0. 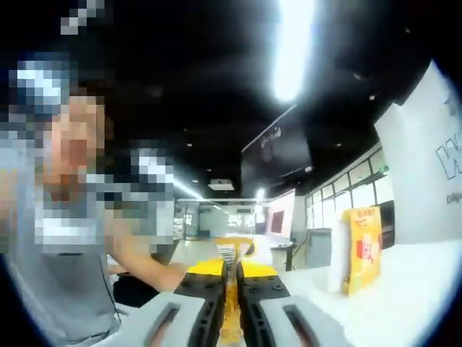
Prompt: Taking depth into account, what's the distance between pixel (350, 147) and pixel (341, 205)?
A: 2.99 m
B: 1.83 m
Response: B

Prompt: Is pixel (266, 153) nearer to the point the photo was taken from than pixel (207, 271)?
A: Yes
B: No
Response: B

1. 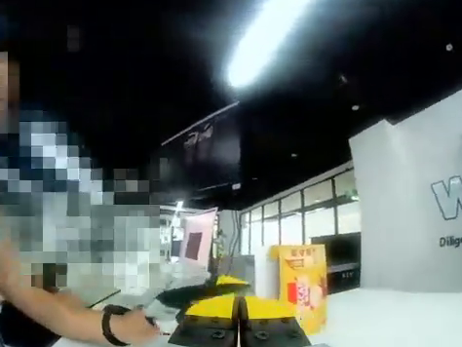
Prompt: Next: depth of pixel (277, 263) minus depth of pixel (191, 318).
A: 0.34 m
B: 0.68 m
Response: A

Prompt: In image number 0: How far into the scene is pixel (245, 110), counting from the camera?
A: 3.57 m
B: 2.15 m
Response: B

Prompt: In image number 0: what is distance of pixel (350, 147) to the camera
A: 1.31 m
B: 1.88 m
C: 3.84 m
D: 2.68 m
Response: D

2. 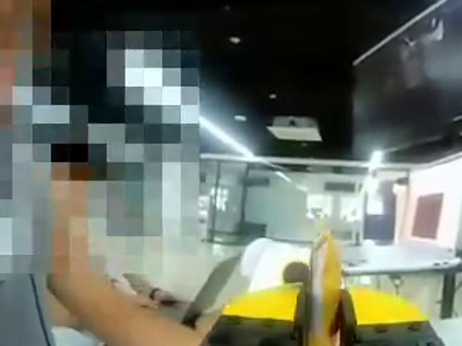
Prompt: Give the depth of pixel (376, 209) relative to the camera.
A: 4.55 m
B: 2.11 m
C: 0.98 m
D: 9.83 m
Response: A

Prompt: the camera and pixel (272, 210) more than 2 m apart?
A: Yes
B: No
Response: A

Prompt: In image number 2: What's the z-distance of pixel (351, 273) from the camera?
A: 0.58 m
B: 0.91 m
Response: A

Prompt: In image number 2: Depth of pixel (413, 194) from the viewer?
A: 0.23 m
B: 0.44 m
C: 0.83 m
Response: C

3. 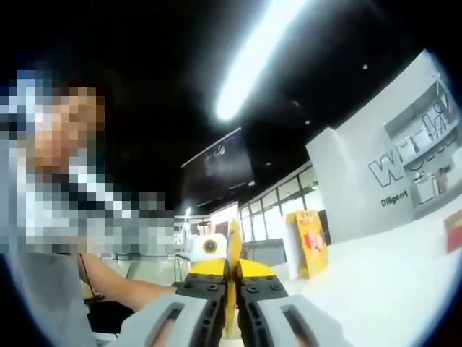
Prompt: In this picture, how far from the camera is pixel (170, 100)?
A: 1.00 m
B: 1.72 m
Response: B

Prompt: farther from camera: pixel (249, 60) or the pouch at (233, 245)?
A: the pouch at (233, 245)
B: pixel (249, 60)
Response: B

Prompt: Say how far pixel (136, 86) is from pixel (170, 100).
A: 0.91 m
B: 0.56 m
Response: B

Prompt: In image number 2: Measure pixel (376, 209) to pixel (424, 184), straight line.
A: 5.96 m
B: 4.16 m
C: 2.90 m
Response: B

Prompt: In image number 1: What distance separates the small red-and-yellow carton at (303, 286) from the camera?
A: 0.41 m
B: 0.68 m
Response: A

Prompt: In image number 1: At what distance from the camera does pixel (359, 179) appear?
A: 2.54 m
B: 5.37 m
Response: A

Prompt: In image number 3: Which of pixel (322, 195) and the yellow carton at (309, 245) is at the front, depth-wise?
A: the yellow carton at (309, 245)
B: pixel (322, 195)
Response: A

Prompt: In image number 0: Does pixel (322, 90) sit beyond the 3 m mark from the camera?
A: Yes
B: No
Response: B

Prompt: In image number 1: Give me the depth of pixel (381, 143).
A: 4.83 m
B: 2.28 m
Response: B

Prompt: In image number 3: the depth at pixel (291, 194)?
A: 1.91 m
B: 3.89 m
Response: B

